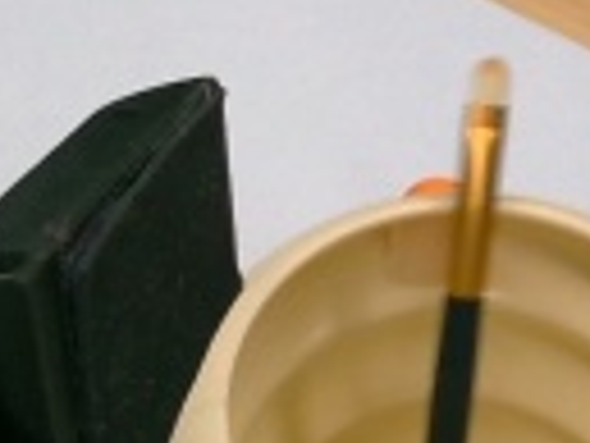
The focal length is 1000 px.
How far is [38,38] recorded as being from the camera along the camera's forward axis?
1.321ft

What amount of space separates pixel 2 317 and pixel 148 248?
1.5cm

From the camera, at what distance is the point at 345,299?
0.660ft

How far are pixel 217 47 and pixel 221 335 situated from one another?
0.789 feet

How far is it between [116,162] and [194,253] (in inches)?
0.52

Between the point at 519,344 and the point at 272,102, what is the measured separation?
180 millimetres

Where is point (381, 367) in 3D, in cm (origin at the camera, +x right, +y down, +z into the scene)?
(2.0, 3.1, 22.0)

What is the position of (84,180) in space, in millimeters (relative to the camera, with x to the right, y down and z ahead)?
(-16, -3, 82)

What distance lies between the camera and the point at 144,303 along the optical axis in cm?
8.4

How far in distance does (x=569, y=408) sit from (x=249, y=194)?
147 mm

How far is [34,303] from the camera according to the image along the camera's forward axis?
0.232 ft

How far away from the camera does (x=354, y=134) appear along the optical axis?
0.356m

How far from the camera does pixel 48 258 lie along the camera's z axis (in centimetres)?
7.3

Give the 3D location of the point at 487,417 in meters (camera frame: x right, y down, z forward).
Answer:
(0.046, 0.046, 0.237)

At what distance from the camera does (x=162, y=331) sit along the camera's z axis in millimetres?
88

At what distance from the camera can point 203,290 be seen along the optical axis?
0.318 feet

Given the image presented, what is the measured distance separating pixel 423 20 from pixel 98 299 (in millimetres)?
346

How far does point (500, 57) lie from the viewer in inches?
15.18
